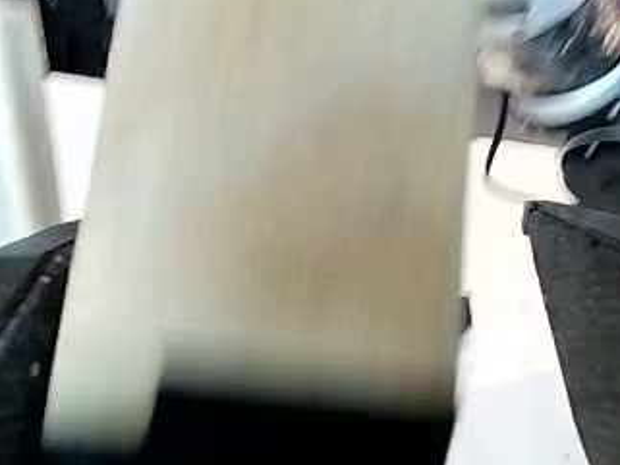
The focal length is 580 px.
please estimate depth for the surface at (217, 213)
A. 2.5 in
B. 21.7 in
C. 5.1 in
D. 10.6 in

A

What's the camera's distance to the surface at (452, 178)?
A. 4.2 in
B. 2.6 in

B

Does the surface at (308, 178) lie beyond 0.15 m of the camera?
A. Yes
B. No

B

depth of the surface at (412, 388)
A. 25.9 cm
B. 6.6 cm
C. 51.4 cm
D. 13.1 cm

B

